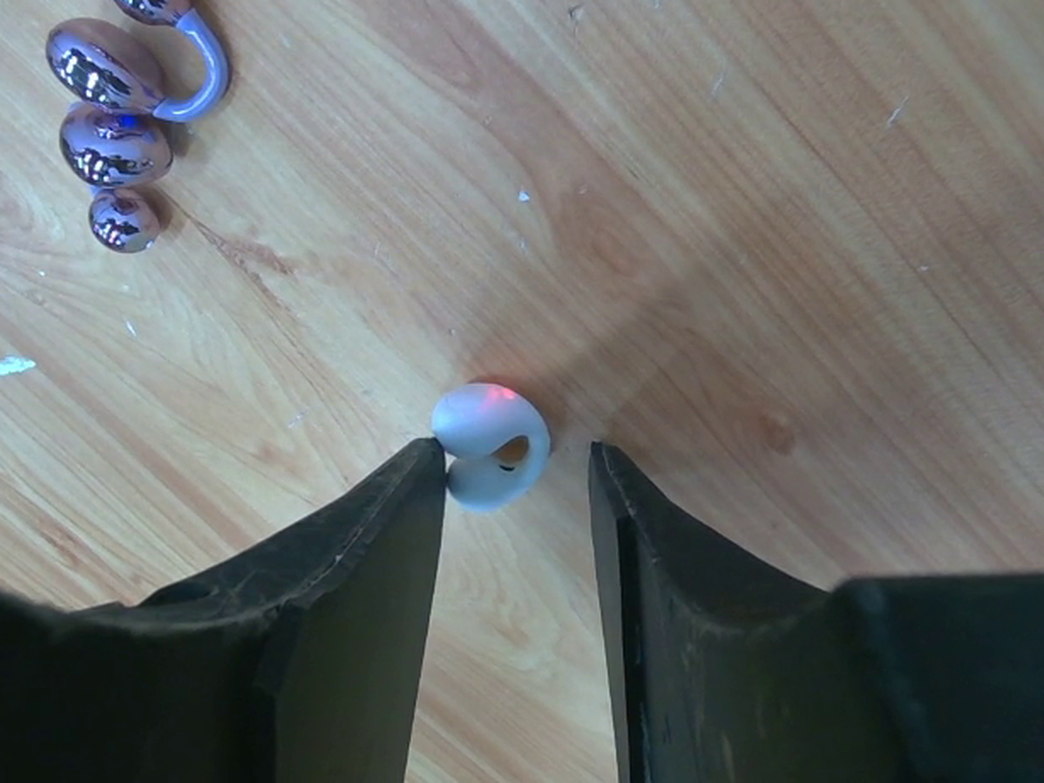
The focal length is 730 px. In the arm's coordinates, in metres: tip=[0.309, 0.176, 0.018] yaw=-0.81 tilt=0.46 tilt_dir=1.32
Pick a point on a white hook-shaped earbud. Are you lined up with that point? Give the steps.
White hook-shaped earbud: at (488, 418)
Going straight down, the gripper lands at: (518, 459)
Gap right in the image ≈ -0.006 m
Gap up in the image ≈ 0.010 m
Image right, in the arm's axes = (cos(yaw), sin(yaw)) = (cos(-0.81), sin(-0.81)) = (0.689, -0.724)
Image up, in the arm's axes = (-sin(yaw), cos(yaw)) = (0.724, 0.689)
Move = gap right × image right + gap up × image up = -0.006 × (0.689, -0.724) + 0.010 × (0.724, 0.689) = (0.003, 0.011) m
New position = tip + move = (0.309, 0.176) + (0.003, 0.011) = (0.312, 0.187) m
Distance to move = √(0.003² + 0.011²) = 0.011 m
Lined up (within 0.02 m)? 0.011 < 0.02, so yes
